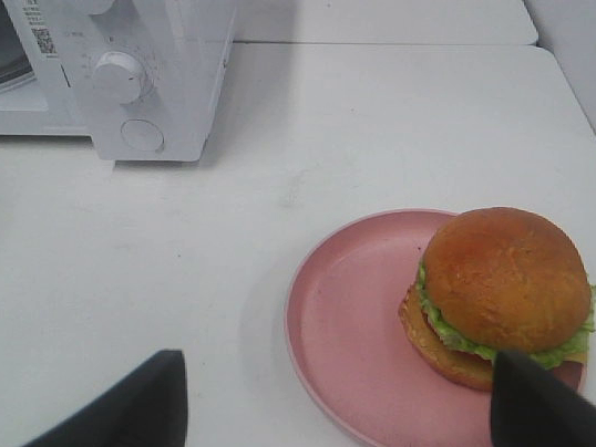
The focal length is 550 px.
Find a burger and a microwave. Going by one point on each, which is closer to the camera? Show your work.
Burger: at (502, 284), depth ≈ 31.4 cm
Microwave: at (123, 74), depth ≈ 43.2 cm
Comparison: 31.4 < 43.2
Closer: burger
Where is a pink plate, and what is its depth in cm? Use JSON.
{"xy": [357, 364], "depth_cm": 38.6}
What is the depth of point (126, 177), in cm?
52.7
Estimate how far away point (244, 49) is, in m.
0.688
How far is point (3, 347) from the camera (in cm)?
40.2
